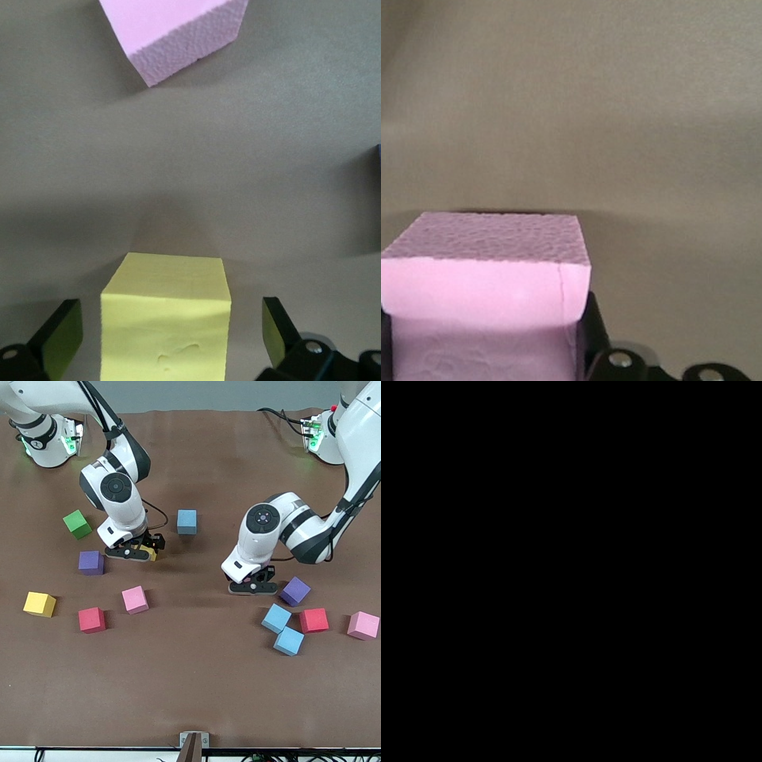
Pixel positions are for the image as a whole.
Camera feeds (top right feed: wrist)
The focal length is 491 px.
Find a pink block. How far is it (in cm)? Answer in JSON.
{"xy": [482, 256], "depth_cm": 13.6}
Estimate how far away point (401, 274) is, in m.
0.134
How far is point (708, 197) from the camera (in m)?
0.207
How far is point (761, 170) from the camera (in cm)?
20.5
